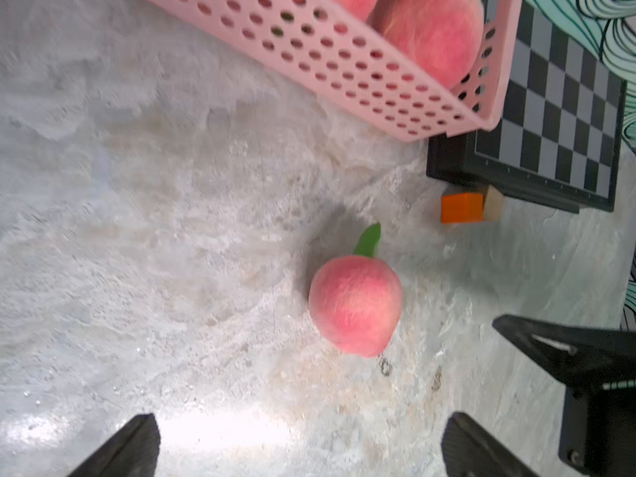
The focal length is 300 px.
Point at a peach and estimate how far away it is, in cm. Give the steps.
Location: (354, 290)
Edge pixels: (309, 314), (399, 281)
Apparent size = √((399 - 309)² + (314 - 281)²) = 96 px
Physical size ≈ 7.5 cm
Distance from the camera = focal length · physical size / apparent size = 300 · 7.5 / 96 = 23.4 cm
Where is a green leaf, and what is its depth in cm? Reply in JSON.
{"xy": [369, 237], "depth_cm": 28.7}
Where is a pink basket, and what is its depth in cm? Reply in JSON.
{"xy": [287, 27], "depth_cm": 19.2}
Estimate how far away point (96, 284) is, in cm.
20.1
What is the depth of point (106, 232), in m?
0.20
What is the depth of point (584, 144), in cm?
39.6
